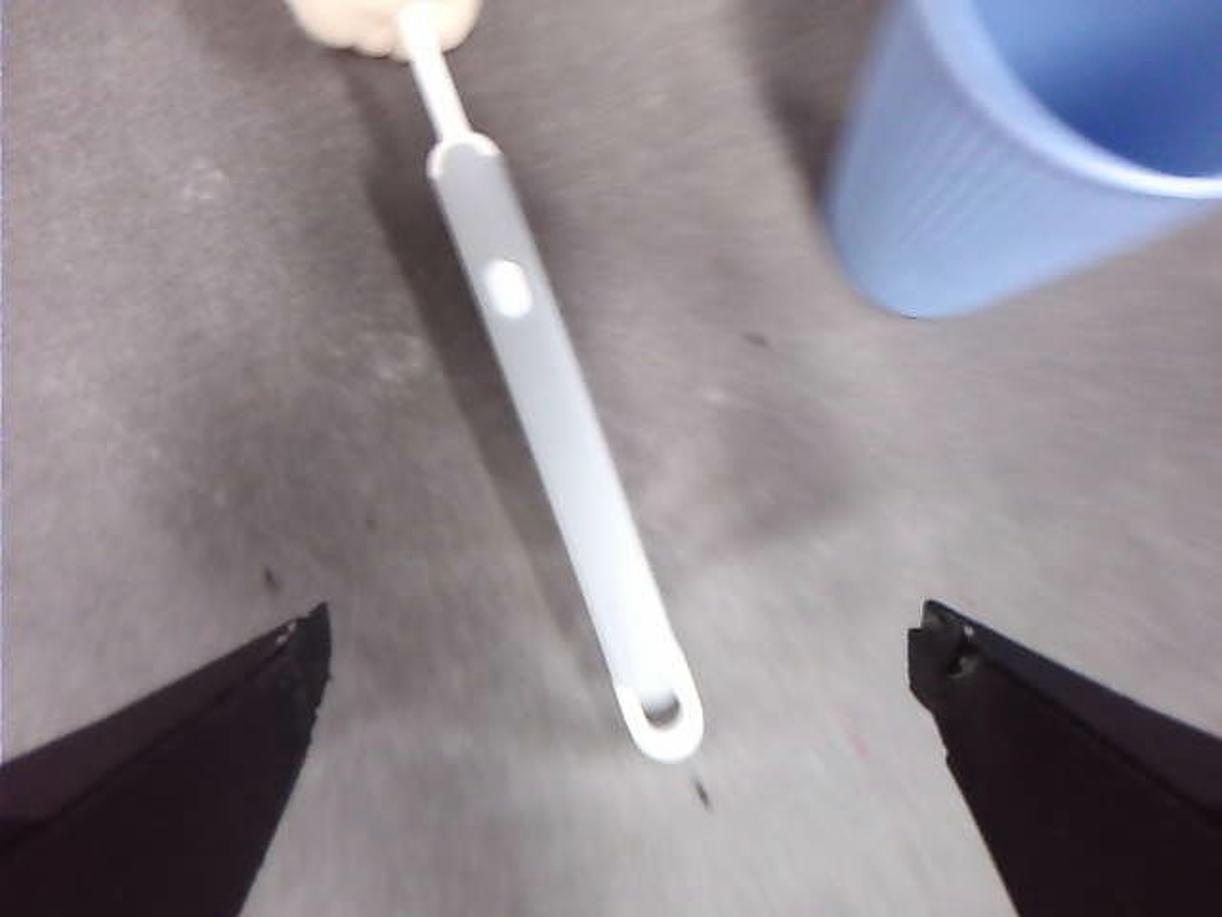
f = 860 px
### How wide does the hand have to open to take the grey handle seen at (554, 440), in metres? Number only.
0.018

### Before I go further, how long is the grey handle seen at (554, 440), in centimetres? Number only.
17.2

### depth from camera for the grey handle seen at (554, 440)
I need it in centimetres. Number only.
22.0

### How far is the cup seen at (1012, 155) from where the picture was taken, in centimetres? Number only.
15.2

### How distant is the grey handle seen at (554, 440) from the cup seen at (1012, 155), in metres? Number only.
0.119

